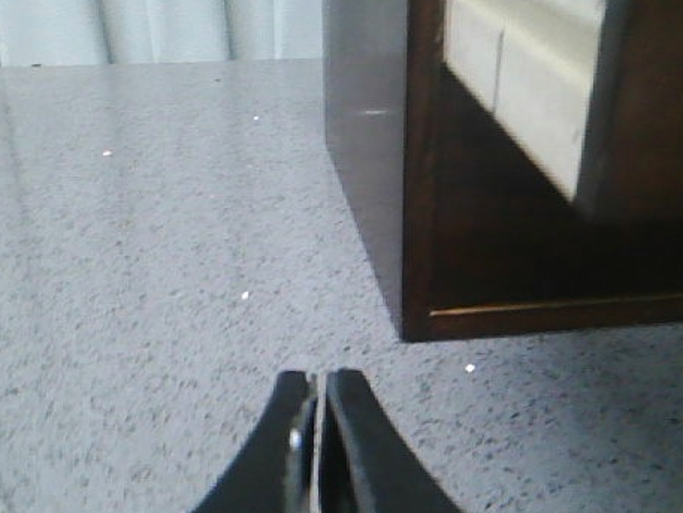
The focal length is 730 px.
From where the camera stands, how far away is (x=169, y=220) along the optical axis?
16.00 inches

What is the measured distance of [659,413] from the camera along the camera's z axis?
267mm

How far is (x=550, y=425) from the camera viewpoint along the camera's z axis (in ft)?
0.86

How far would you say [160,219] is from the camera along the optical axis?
16.08 inches

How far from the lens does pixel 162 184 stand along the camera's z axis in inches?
17.87

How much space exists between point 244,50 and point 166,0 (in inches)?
3.55

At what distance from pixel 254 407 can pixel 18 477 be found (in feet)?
0.26

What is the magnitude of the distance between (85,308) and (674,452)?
23.8 cm

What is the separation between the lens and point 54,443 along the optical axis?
0.25 meters

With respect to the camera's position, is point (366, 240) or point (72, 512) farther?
point (366, 240)

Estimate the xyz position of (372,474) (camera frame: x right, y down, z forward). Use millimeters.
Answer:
(3, 24, 84)

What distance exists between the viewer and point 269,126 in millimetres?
553

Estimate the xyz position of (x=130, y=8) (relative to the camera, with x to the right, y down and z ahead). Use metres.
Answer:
(-0.204, -0.240, 0.697)

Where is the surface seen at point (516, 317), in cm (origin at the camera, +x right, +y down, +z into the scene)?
(7.1, 2.5, 30.4)

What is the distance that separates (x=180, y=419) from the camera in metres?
0.26

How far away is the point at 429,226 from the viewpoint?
27.8cm

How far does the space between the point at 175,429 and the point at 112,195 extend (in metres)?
0.22

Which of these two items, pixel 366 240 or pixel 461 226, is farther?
pixel 366 240

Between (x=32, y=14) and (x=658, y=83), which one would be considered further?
(x=32, y=14)

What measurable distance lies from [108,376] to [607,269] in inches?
7.89

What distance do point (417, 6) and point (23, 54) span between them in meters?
0.58

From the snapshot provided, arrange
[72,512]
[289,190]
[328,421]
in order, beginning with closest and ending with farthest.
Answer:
[328,421]
[72,512]
[289,190]

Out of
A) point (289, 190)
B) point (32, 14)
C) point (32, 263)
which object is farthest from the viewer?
point (32, 14)
